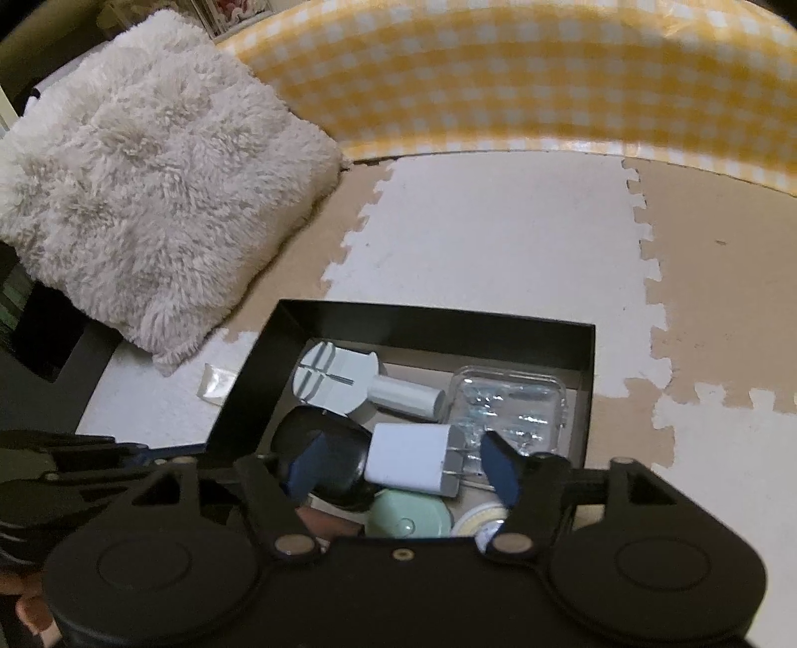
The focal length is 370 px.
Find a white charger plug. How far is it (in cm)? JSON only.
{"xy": [411, 461], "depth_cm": 18.0}
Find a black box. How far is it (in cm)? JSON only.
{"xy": [439, 327], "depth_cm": 20.8}
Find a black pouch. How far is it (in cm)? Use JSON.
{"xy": [344, 459], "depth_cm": 20.1}
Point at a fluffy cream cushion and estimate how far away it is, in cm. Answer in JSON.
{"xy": [150, 200], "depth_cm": 26.3}
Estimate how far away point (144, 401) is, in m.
0.33
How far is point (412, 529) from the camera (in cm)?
18.4
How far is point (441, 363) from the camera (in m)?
0.23
